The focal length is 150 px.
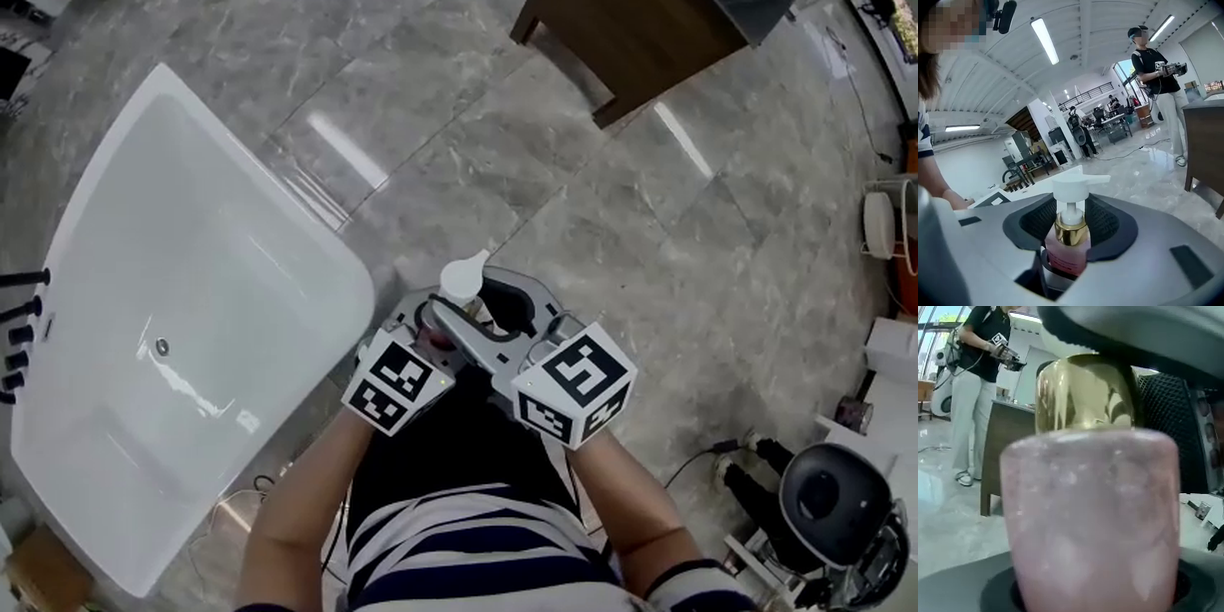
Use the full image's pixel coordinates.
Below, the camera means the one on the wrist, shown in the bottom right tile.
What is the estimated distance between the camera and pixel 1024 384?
447.1 cm

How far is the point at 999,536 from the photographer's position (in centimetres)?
84.2

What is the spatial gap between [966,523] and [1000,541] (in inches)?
10.36

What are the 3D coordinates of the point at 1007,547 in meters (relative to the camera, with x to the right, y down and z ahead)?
(-0.386, 0.502, 0.785)

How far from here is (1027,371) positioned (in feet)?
14.295

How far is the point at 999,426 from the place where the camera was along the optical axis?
2.573 ft

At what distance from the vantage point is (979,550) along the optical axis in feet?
2.290

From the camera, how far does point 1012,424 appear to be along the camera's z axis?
0.785 meters

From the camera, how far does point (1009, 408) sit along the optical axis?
0.760 meters

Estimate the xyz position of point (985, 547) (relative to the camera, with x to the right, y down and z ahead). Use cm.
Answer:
(-49.8, 48.2, 73.8)

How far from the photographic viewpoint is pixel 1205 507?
1749 mm

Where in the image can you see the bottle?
(1088,532)
